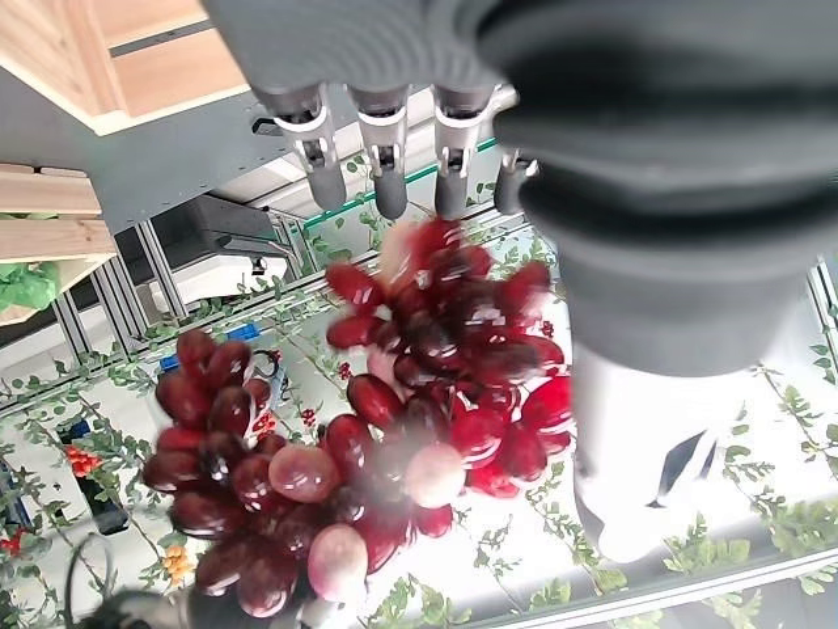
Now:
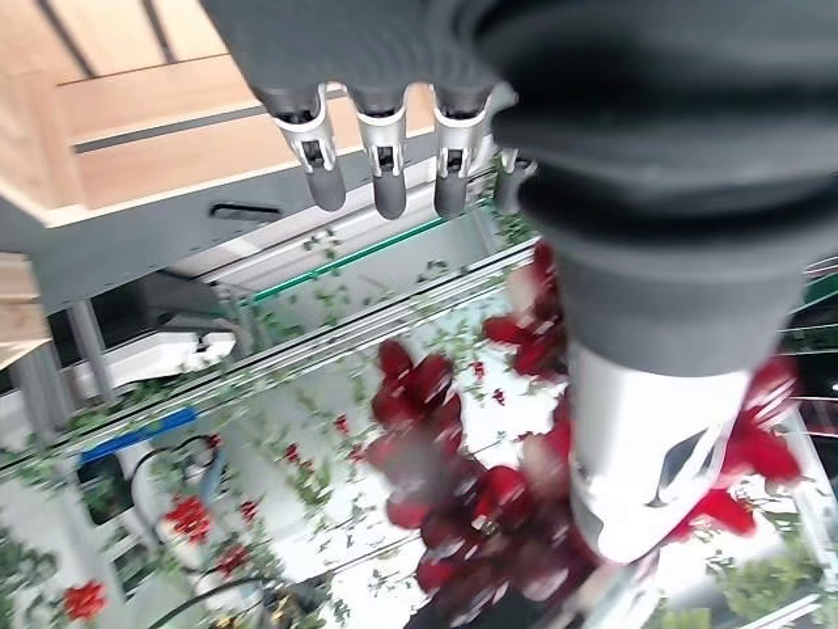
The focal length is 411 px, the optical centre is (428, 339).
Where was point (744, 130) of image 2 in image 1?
on the gripper
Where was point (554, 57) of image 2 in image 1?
on the gripper
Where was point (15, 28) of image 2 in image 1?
out of view
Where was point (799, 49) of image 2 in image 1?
on the gripper
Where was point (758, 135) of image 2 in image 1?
on the gripper
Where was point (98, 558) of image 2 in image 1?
hidden
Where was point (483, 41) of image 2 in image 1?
on the gripper
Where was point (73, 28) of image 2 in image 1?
out of view
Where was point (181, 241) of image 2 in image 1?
[227, 157]
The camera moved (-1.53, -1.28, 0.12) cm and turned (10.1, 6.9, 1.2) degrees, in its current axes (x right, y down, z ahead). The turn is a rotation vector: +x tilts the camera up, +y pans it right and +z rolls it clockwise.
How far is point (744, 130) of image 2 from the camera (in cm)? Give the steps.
Same point in image 1: it moves with the camera, so can't triangulate
Estimated depth ≈ 4.3 cm
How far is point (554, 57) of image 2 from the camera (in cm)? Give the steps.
Same point in image 1: it moves with the camera, so can't triangulate
Estimated depth ≈ 5.0 cm
